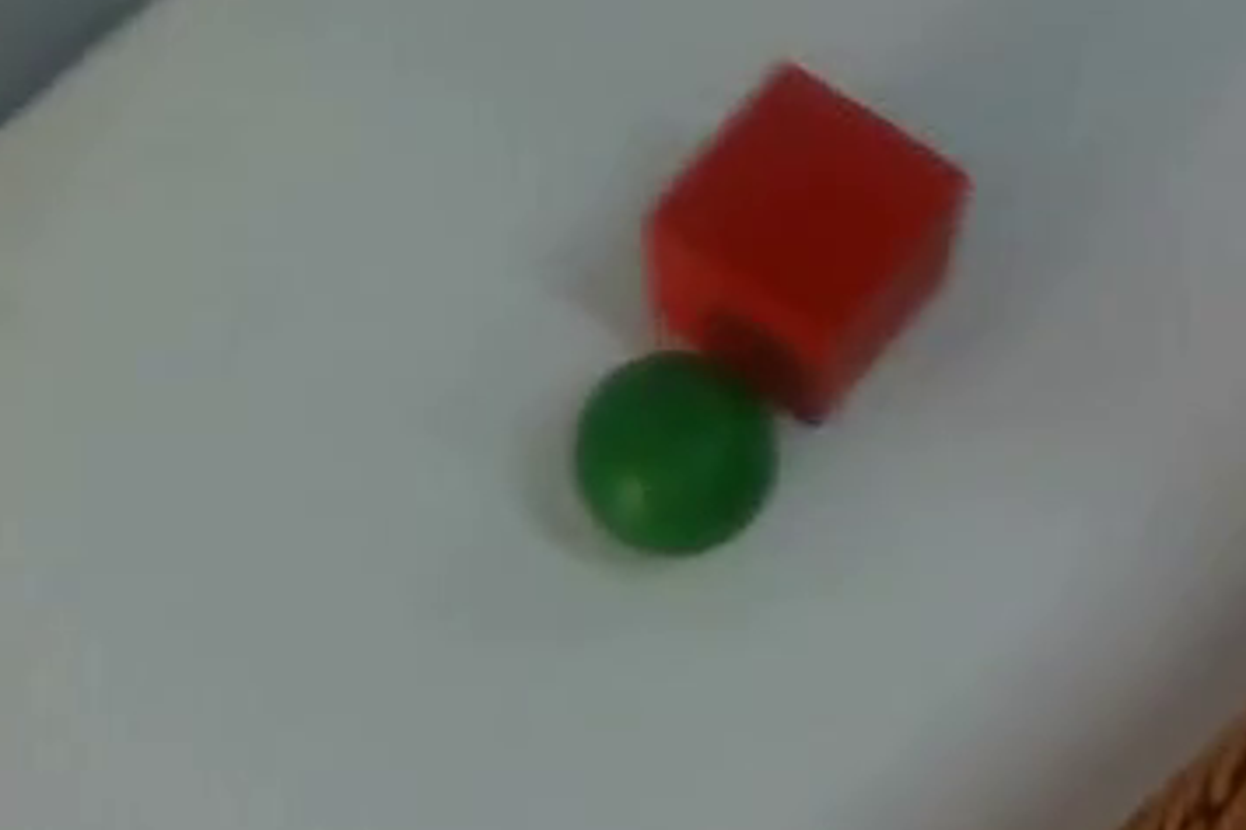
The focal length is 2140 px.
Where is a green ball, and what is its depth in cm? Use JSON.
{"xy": [680, 450], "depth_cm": 44.7}
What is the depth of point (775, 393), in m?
0.483
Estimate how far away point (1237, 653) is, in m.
0.450
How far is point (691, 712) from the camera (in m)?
0.463
